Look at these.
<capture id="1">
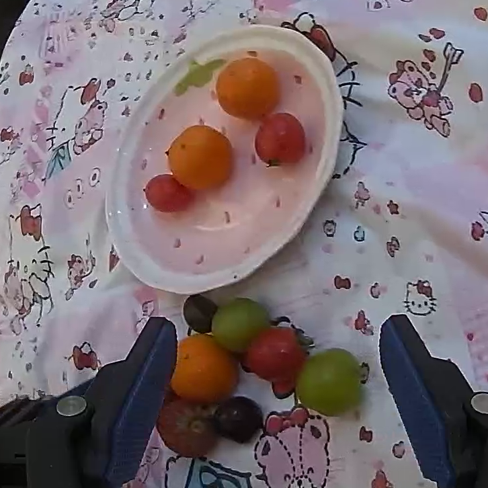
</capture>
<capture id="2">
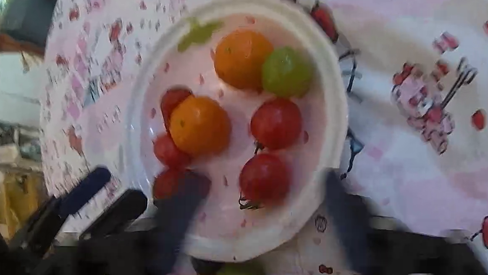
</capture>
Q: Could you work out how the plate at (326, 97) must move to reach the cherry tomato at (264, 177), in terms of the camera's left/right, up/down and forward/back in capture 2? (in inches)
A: 1.4 to the left, 1.9 down and 0.2 forward
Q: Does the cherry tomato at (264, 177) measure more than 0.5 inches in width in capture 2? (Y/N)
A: Y.
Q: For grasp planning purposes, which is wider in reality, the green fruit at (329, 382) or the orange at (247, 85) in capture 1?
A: orange
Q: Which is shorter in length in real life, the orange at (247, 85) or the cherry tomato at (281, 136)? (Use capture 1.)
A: cherry tomato
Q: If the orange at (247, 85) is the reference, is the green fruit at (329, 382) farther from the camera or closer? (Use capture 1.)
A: closer
